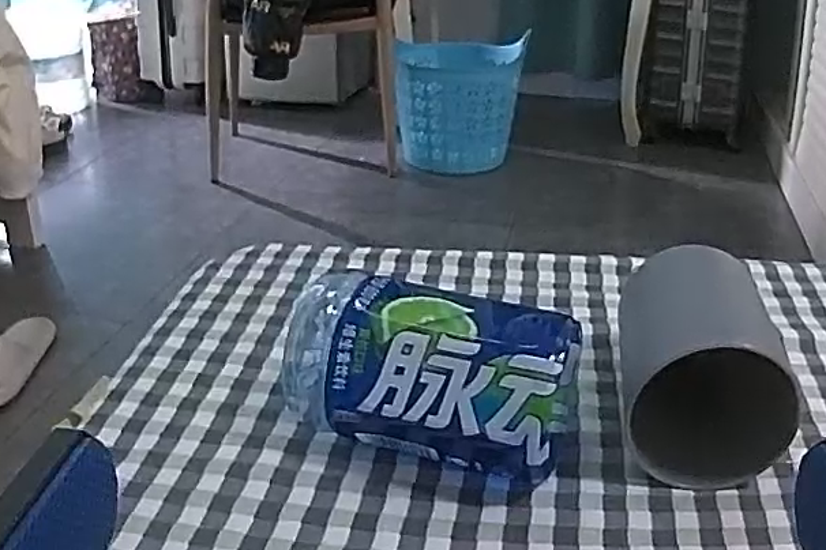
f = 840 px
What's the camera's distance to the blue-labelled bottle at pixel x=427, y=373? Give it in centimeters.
30.8 centimeters
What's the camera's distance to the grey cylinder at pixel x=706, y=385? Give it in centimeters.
36.6 centimeters
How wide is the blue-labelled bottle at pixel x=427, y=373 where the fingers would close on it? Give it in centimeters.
6.5 centimeters
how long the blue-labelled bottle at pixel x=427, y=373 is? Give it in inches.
4.4 inches
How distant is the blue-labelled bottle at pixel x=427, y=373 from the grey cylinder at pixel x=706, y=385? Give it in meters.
0.140 meters
